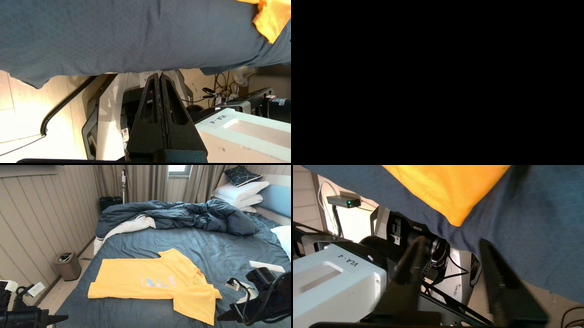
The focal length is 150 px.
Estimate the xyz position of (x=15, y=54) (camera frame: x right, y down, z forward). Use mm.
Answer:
(-154, -35, 176)

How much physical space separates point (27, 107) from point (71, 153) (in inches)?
11.97

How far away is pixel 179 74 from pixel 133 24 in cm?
53.4

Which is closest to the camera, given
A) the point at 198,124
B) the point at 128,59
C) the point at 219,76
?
the point at 128,59

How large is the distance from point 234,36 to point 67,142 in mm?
798

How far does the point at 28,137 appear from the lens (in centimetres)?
62.6

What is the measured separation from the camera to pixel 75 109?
0.705 meters

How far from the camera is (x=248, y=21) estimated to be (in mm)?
359

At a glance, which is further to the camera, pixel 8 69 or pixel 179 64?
pixel 179 64

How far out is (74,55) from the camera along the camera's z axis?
0.202 m

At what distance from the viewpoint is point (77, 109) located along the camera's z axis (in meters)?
0.712

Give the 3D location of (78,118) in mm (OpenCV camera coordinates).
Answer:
(-322, 169, 721)

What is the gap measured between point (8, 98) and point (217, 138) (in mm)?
729

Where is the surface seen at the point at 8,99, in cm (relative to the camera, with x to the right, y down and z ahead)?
(-52.7, 6.3, 57.0)

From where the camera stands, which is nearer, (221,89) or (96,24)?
(96,24)

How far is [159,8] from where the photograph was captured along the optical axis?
218 mm

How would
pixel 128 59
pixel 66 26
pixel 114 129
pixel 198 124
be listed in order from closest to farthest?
pixel 66 26
pixel 128 59
pixel 198 124
pixel 114 129

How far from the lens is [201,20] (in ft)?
0.904

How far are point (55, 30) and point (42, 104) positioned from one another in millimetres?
591

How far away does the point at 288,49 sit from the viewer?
57.3 cm

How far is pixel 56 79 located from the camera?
644mm

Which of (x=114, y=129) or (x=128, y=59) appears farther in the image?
(x=114, y=129)

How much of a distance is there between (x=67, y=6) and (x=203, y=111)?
1.381 ft
